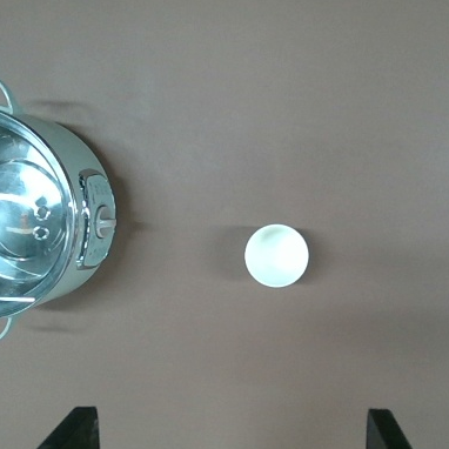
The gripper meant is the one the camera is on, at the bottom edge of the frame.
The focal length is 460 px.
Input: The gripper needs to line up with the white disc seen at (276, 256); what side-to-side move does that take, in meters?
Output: Right 0.030 meters
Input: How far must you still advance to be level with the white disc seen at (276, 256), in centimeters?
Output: 43.4 centimeters
